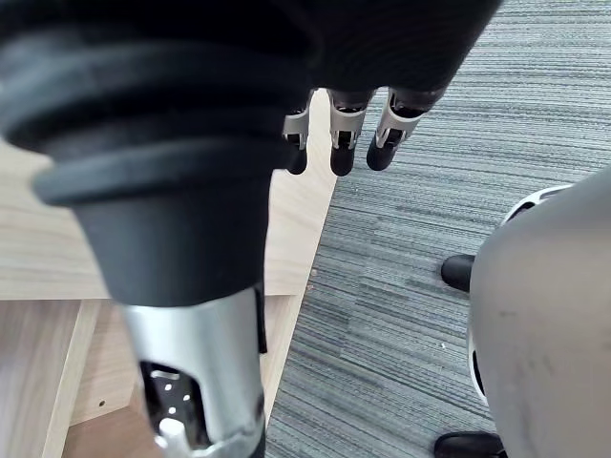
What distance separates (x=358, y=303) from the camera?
61.2 cm

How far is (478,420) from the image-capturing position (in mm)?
495

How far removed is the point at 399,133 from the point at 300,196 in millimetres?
391

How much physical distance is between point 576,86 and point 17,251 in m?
0.816

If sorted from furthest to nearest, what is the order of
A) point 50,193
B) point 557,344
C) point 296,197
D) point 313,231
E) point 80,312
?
point 313,231
point 296,197
point 80,312
point 557,344
point 50,193

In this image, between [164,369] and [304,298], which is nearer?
[164,369]

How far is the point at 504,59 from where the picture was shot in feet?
1.839

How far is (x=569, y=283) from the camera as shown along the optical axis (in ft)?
0.444

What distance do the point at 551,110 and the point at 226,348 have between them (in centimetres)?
71.5

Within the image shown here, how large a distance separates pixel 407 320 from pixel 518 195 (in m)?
0.312

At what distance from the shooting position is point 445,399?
20.50 inches

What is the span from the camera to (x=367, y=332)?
0.595 m

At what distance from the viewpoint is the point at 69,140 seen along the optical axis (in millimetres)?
49

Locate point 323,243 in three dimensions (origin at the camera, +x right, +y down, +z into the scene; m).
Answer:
(0.059, 0.006, 0.667)

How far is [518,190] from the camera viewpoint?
0.520 metres

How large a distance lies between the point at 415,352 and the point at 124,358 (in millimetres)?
646

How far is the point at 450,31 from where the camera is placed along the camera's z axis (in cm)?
6.4

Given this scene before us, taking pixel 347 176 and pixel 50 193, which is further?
pixel 347 176

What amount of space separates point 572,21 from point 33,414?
100.1cm

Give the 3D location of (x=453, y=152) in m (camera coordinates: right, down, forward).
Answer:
(0.318, -0.183, 0.577)

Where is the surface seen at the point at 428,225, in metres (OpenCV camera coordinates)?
(0.265, -0.032, 0.578)

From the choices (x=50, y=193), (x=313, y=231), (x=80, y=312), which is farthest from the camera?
(x=313, y=231)

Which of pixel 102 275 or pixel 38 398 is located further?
pixel 38 398
